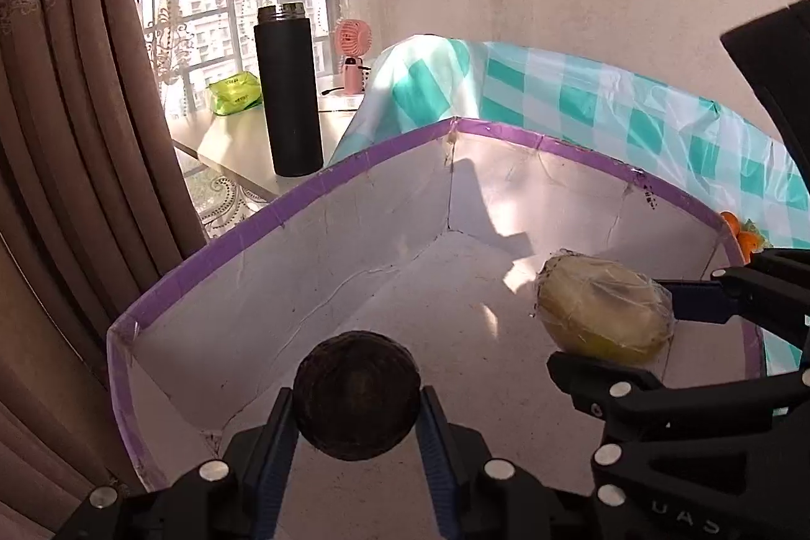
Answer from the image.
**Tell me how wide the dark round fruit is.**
37 millimetres

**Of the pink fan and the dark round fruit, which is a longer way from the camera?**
the pink fan

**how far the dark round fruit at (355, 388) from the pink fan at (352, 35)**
794 millimetres

